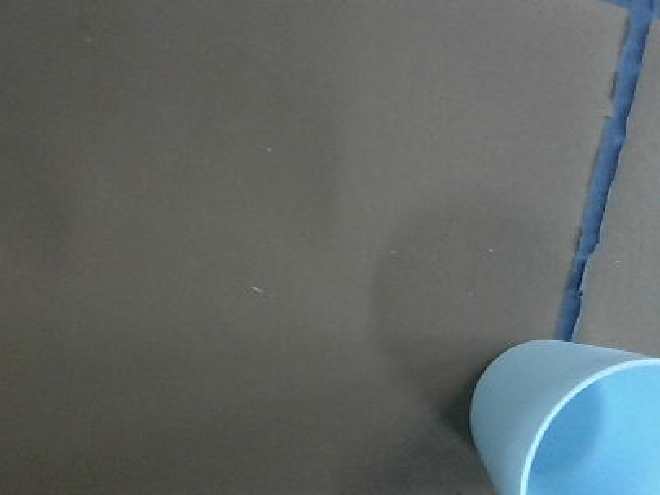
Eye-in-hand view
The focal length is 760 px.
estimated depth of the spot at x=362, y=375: 28.5cm.
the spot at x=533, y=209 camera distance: 28.7cm.
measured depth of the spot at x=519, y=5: 28.0cm.
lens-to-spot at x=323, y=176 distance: 27.9cm.
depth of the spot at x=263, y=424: 28.3cm.
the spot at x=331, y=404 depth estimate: 28.5cm.
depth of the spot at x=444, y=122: 28.1cm.
